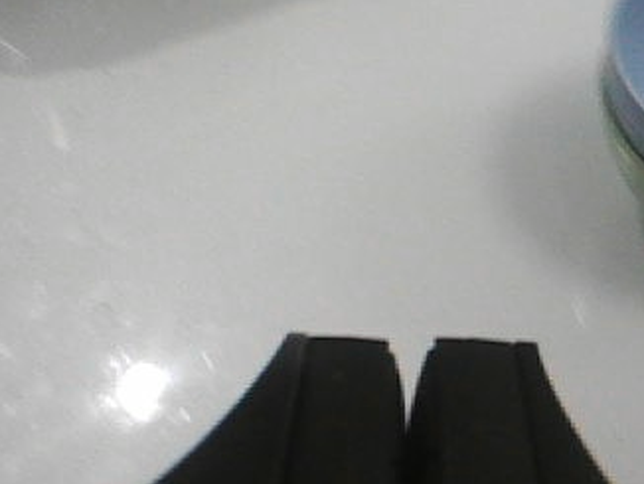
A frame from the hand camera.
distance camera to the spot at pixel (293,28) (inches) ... 20
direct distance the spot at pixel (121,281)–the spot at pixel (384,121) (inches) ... 6
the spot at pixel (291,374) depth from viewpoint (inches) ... 4
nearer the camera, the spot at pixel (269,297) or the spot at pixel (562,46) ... spot at pixel (269,297)
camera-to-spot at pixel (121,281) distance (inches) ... 17
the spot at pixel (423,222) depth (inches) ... 17
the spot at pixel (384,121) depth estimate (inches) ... 18
